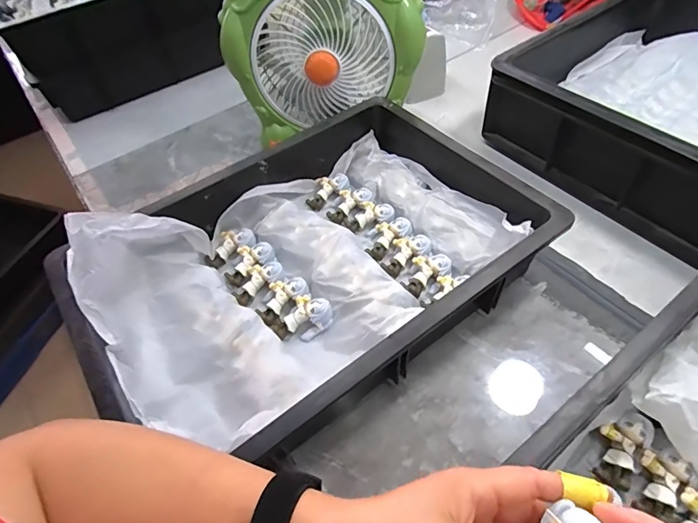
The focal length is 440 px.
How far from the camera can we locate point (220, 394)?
1.363ft

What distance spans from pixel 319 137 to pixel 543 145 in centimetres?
28.4

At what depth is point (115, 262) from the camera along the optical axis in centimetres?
44.9

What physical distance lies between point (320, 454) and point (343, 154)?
36.8 centimetres

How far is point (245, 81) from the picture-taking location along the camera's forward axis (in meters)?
0.568

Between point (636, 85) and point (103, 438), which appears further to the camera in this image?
point (636, 85)

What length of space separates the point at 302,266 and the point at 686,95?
1.936 feet

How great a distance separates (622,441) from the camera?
0.352 m

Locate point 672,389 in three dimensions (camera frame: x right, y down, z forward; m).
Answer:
(0.238, 0.094, 0.323)

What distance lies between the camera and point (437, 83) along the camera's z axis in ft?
2.343

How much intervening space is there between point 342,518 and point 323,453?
0.172 m

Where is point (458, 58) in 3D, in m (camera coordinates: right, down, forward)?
(0.199, -0.370, 0.796)

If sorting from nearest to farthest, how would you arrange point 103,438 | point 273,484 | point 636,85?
1. point 273,484
2. point 103,438
3. point 636,85

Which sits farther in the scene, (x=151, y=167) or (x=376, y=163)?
(x=151, y=167)

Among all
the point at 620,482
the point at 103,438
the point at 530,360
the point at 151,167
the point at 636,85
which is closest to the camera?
the point at 103,438

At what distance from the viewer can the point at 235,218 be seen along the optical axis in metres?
0.535

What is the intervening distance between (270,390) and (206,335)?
0.106m

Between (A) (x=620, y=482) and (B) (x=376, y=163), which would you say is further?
(B) (x=376, y=163)

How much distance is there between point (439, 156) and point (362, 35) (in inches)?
6.87

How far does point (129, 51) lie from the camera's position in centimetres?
82.9

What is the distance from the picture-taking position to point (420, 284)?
0.465 meters

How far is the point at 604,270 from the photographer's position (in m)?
0.493

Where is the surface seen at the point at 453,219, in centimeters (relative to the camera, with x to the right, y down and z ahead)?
(11.9, -4.8, 49.9)
